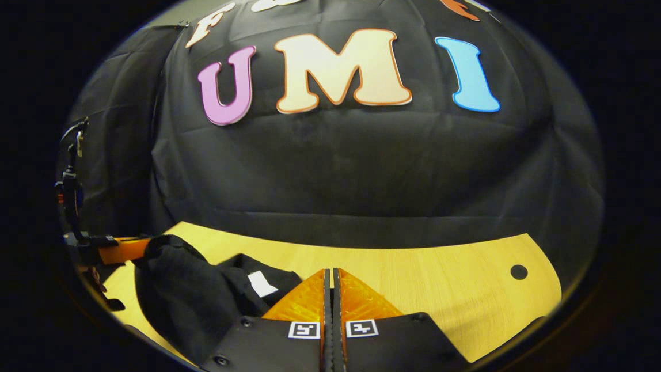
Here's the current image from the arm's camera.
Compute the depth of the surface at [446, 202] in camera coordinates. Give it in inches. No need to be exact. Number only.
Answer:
19
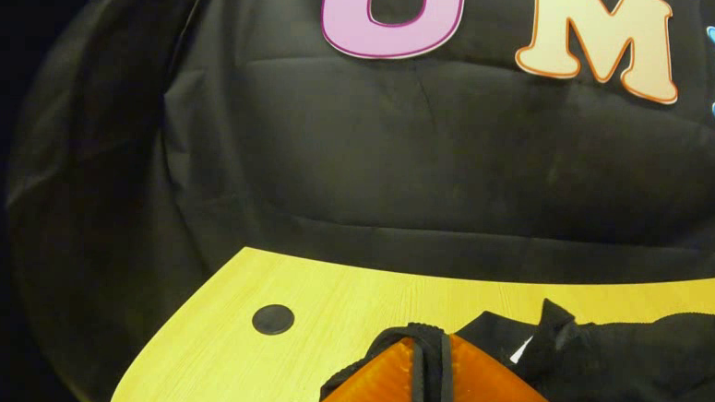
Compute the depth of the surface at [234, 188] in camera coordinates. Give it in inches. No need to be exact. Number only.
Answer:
25
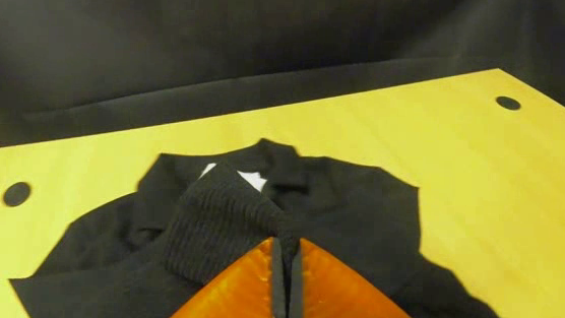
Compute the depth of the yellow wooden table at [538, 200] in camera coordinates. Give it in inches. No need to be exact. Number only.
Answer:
12
